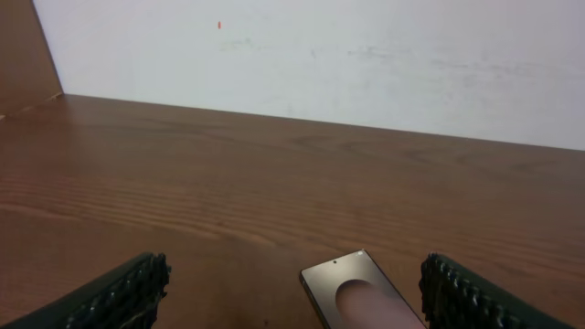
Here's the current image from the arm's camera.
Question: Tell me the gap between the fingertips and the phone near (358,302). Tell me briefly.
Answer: 193 millimeters in a straight line.

